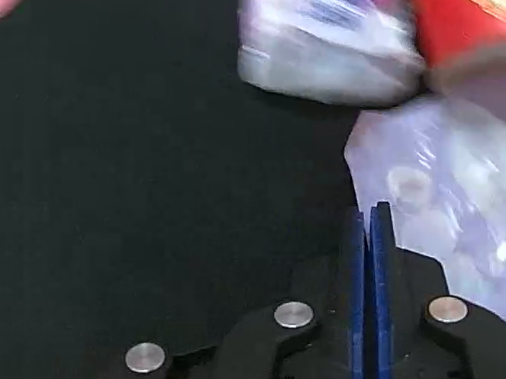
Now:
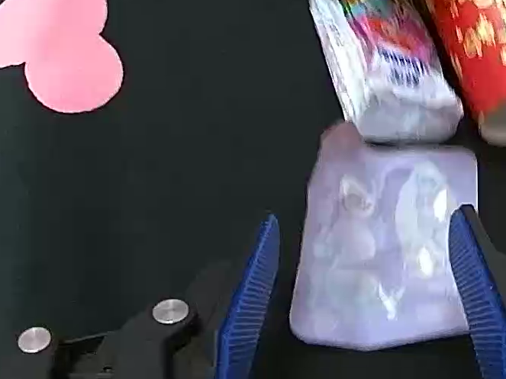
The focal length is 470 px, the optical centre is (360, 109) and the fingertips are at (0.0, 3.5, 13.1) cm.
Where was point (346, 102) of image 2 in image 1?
[245, 40]
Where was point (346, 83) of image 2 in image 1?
[251, 16]
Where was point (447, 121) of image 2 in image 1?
[391, 74]
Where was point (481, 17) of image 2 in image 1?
out of view
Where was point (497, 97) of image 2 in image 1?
[459, 45]
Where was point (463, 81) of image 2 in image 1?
[421, 24]
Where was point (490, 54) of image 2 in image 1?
out of view
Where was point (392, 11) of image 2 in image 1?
out of view
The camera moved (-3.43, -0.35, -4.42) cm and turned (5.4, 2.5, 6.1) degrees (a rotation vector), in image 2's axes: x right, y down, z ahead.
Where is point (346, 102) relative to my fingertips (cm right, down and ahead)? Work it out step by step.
Same point in image 1: (245, 40)
Lens distortion: small
With the camera's turn undone = (245, 40) rotated by (-5.4, -2.5, -6.1) degrees = (220, 98)
Shift in x = 220 - 346 = -126 px
Pixels from centre = 220 - 360 = -140 px
Depth = (focal length * move right - pixels from centre * move ahead) / shift = (470 * (-3.43) - (-140) * (-4.42)) / (-126) = (-1612.1 - 618.8) / (-126) = -2230.9 / (-126) = 17.7 cm
Right of the camera = (x - centre x) * depth / focal length = (346 - 360) * 17.7 / 470 = -0.5 cm
Down from the camera = (y - centre y) * depth / focal length = (102 - 109) * 17.7 / 470 = -0.3 cm
From the fingertips = (right, down, depth) - fingertips = (-0.5, -0.3, 17.7) - (0.0, 3.5, 13.1) = (-0.5, -3.8, 4.6) cm
Between the fingers? no
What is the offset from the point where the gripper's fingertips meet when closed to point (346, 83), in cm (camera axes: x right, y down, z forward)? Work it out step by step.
Same point in image 1: (251, 16)
Lens distortion: small
With the camera's turn undone = (251, 16) rotated by (-5.4, -2.5, -6.1) degrees = (224, 74)
Shift in x = 224 - 346 = -122 px
Pixels from centre = 224 - 360 = -136 px
Depth = (focal length * move right - pixels from centre * move ahead) / shift = (470 * (-3.43) - (-136) * (-4.42)) / (-122) = (-1612.1 - 601.12) / (-122) = -2213.22 / (-122) = 18.1 cm
Right of the camera = (x - centre x) * depth / focal length = (346 - 360) * 18.1 / 470 = -0.5 cm
Down from the camera = (y - centre y) * depth / focal length = (83 - 109) * 18.1 / 470 = -1.0 cm
From the fingertips = (right, down, depth) - fingertips = (-0.5, -1.0, 18.1) - (0.0, 3.5, 13.1) = (-0.5, -4.5, 5.0) cm
Between the fingers? no
